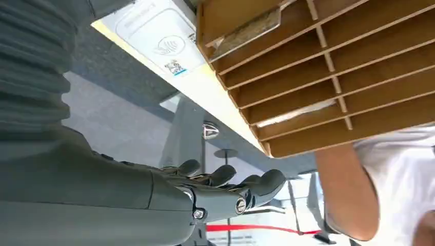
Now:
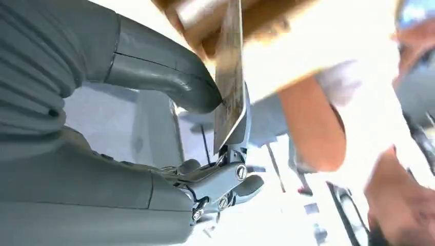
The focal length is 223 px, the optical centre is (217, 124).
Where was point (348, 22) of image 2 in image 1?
hidden
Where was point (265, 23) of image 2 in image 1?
[324, 138]
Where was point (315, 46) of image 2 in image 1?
hidden
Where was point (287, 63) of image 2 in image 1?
hidden
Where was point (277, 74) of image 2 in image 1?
hidden
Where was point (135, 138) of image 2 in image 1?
[165, 158]
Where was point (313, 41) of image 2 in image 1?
hidden
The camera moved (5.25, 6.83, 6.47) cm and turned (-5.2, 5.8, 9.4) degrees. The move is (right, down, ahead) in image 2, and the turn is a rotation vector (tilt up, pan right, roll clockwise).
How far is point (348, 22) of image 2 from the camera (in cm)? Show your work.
In image 1: hidden, so can't triangulate
Depth ≈ 41.3 cm
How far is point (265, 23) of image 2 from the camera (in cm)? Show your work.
In image 1: (324, 138)
Lens distortion: small
Without the rotation = (324, 138) rotated by (5.2, -5.8, -9.4) degrees = (297, 102)
Disparity in y = 102 - 23 = 79 px
Pixels from centre = 102 - 124 = -22 px
Depth = (focal length * move down - pixels from centre * move ahead) / disparity = (223 * 6.83 - (-22) * 6.47) / 79 = (1523.09 - (-142.34)) / 79 = 1665.43 / 79 = 21.1 cm
